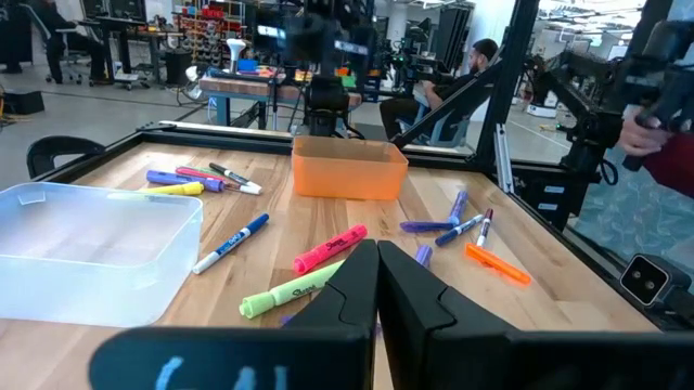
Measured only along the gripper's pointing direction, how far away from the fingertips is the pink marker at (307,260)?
23.5cm

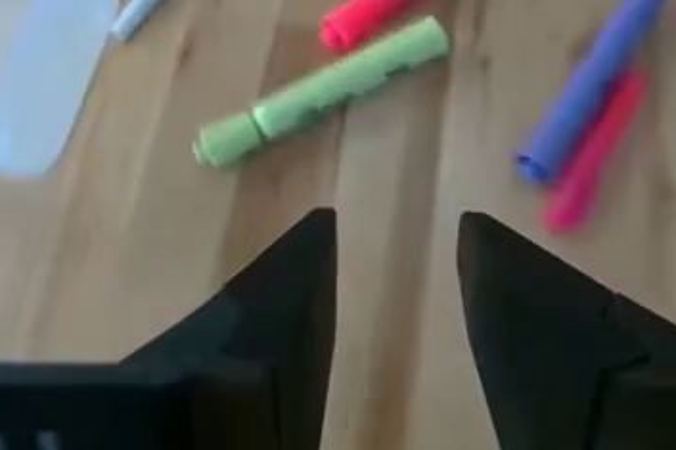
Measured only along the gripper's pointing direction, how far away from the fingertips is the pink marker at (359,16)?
19.6cm

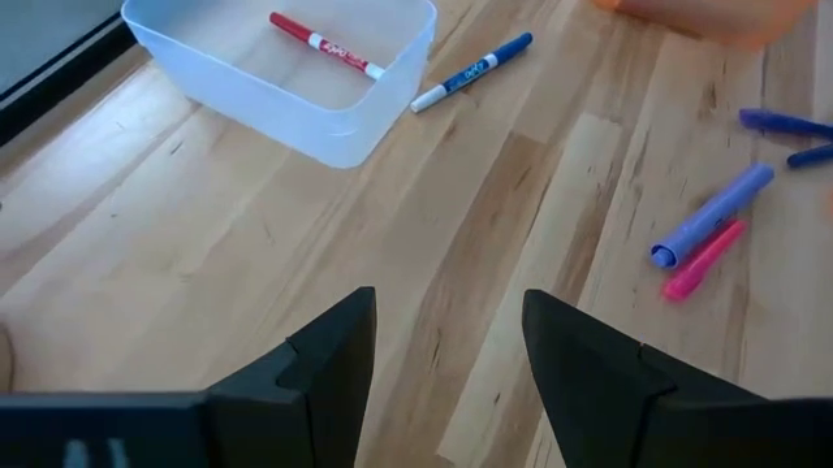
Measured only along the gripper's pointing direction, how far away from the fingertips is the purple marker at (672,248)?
15.3cm

